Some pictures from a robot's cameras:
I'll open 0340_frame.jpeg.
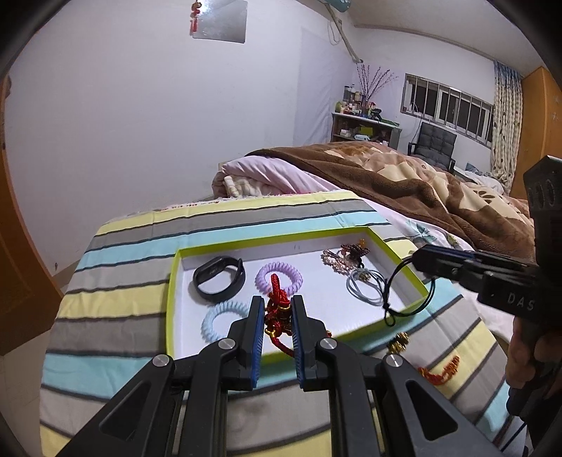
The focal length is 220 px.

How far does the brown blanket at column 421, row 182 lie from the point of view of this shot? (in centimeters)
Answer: About 62.1 centimetres
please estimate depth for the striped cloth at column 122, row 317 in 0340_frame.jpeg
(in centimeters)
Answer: About 19.3 centimetres
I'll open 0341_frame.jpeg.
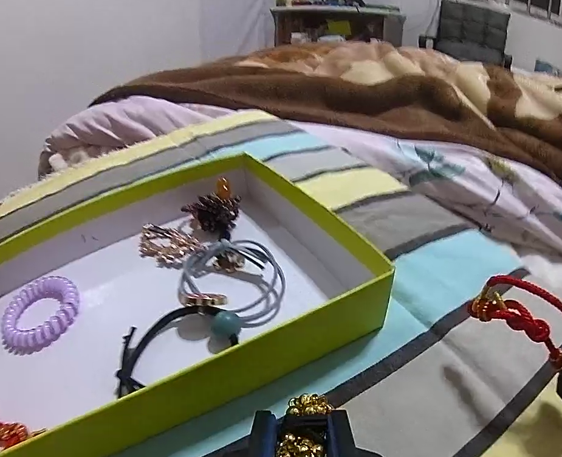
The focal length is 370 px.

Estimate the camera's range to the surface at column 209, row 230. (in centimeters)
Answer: About 23.0 centimetres
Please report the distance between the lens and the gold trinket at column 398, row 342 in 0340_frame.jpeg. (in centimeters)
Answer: About 18.3 centimetres
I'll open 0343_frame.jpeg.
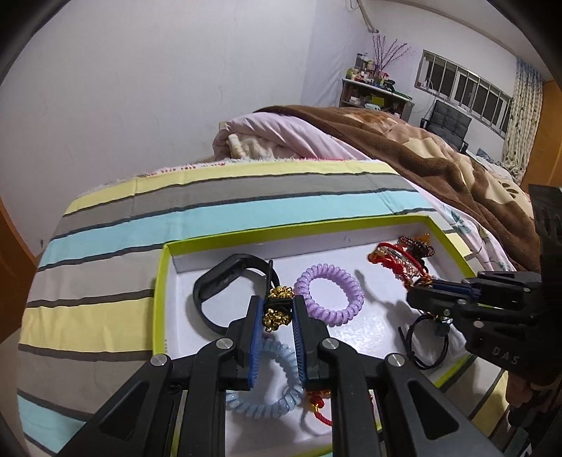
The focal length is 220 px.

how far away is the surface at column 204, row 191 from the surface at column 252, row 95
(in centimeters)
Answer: About 130.3 centimetres
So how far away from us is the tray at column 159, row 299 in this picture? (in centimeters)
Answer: About 11.8 centimetres
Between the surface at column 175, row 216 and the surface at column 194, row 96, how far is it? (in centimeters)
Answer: About 108.9 centimetres
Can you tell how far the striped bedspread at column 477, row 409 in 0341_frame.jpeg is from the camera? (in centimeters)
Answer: About 12.4 centimetres
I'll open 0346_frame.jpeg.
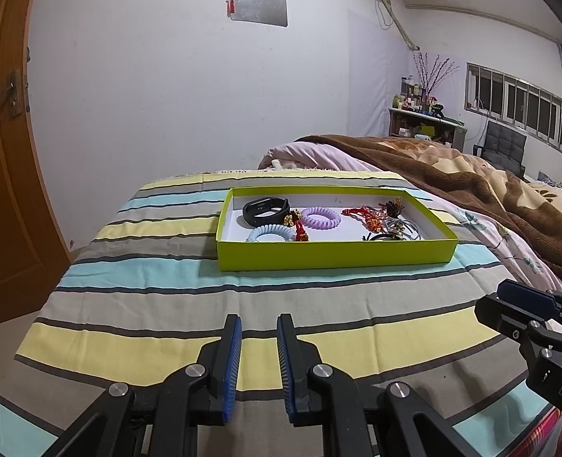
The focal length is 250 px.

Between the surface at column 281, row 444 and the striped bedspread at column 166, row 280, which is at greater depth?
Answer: The striped bedspread at column 166, row 280
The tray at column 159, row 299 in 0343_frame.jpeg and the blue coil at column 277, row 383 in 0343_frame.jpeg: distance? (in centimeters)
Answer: About 9.1 centimetres
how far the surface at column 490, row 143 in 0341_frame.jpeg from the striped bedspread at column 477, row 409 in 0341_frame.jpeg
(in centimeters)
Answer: About 46.8 centimetres
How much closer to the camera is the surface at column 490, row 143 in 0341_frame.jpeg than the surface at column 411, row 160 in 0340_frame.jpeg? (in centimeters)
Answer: 34.1 centimetres
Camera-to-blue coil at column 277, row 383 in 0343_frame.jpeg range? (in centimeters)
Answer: About 11.5 centimetres
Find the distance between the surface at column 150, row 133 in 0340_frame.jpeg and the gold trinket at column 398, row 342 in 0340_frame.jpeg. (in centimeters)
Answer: About 130.5 centimetres
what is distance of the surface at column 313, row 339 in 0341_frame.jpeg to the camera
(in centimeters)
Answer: About 13.8 centimetres
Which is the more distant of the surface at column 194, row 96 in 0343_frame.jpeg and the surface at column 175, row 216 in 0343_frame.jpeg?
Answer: The surface at column 194, row 96 in 0343_frame.jpeg
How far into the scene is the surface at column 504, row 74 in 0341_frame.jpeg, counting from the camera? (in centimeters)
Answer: About 67.2 centimetres
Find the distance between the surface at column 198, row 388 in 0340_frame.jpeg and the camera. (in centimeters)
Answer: About 5.3 centimetres
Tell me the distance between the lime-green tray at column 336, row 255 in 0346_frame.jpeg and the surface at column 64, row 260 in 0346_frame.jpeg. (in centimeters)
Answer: About 103.4 centimetres
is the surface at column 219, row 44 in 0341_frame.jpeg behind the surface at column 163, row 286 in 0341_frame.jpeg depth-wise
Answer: Yes
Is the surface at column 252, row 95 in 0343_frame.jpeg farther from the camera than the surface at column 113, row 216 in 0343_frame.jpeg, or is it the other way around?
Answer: The surface at column 252, row 95 in 0343_frame.jpeg
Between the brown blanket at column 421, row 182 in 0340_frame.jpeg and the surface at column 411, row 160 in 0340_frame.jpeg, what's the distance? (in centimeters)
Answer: About 29.6 centimetres
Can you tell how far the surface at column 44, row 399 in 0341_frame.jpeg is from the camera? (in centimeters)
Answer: About 13.3 centimetres
